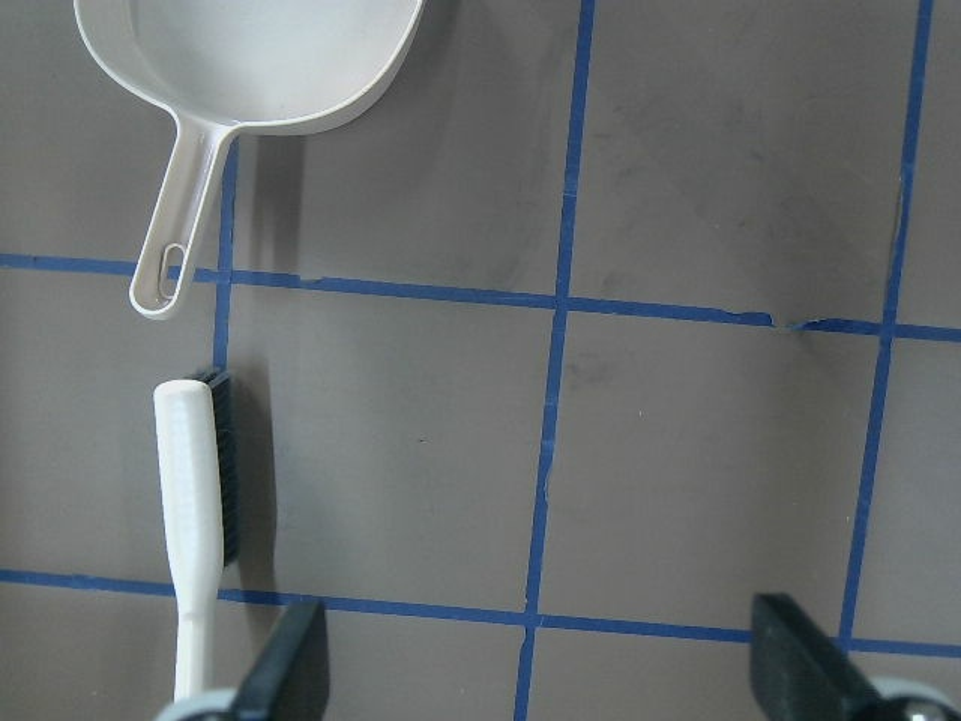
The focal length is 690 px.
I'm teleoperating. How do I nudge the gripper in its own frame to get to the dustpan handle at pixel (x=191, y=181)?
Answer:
left 19.3 cm, up 14.3 cm, forward 28.1 cm
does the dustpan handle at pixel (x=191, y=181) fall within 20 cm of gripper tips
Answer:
no
